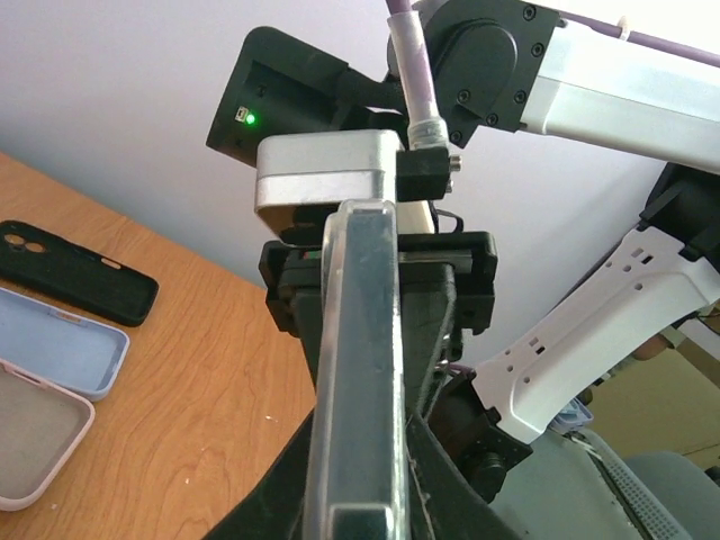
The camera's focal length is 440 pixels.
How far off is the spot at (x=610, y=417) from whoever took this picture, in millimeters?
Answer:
2696 millimeters
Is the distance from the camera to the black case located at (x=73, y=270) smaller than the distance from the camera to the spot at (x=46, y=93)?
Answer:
yep
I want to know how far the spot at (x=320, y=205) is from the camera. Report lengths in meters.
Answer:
0.124 meters
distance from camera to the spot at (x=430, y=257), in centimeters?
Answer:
18.2 centimeters
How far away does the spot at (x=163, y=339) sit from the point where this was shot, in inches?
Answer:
17.0 inches
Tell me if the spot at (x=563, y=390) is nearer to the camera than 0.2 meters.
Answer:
nope
